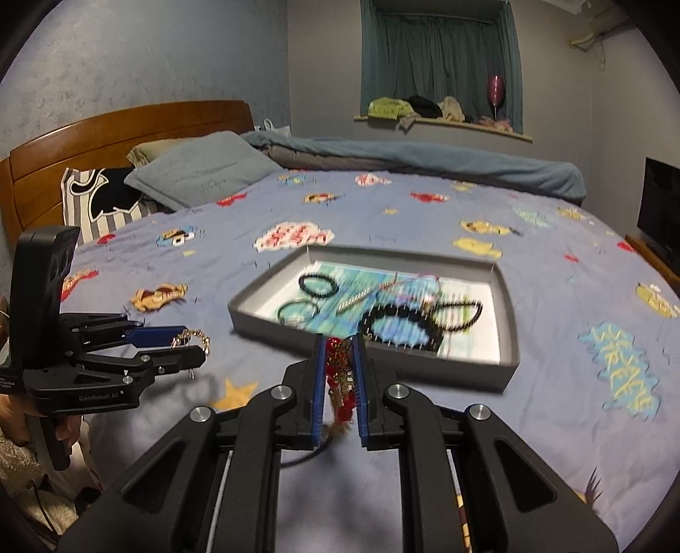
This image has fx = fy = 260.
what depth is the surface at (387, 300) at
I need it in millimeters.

319

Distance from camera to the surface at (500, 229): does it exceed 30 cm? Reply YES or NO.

YES

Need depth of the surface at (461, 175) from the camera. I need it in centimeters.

101.2

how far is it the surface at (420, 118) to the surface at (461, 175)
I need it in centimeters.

125.7

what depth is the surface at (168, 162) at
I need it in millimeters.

808

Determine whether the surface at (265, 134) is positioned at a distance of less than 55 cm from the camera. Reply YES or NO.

NO

